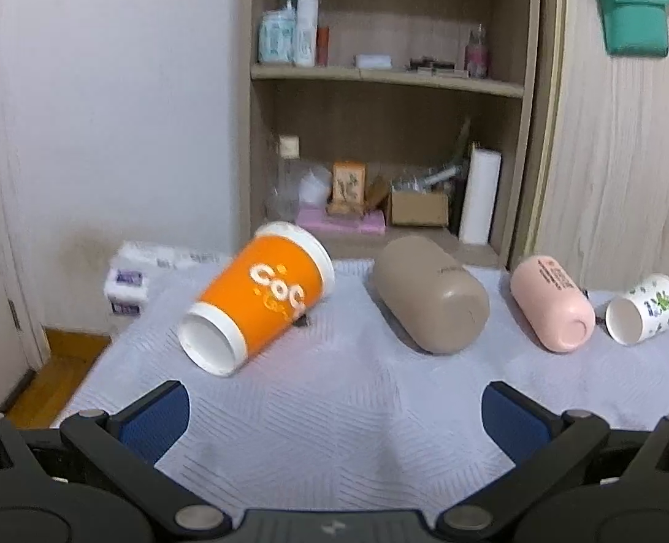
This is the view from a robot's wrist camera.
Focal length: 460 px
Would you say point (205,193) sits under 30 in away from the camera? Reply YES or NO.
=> NO
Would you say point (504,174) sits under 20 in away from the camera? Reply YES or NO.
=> NO
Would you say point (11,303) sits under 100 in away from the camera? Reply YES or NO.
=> YES
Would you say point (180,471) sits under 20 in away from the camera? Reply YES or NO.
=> YES
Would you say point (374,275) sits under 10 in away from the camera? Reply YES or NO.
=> NO
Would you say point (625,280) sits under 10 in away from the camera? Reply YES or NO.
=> NO
